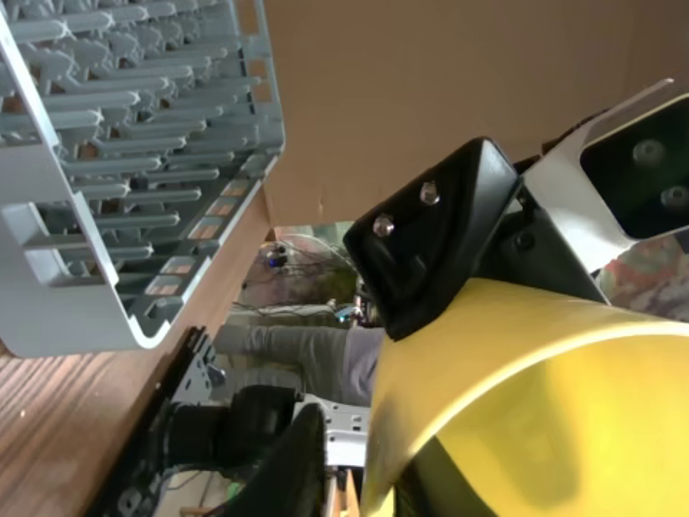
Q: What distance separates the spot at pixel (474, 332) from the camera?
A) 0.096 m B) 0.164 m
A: A)
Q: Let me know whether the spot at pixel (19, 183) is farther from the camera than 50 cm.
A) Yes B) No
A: B)
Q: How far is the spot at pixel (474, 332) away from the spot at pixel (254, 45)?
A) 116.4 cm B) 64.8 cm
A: B)
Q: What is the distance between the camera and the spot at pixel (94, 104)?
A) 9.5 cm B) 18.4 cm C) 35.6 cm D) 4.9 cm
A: C)
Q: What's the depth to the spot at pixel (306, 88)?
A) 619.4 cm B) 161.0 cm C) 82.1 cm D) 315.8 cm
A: C)
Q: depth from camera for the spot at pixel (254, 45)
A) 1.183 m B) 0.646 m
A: B)
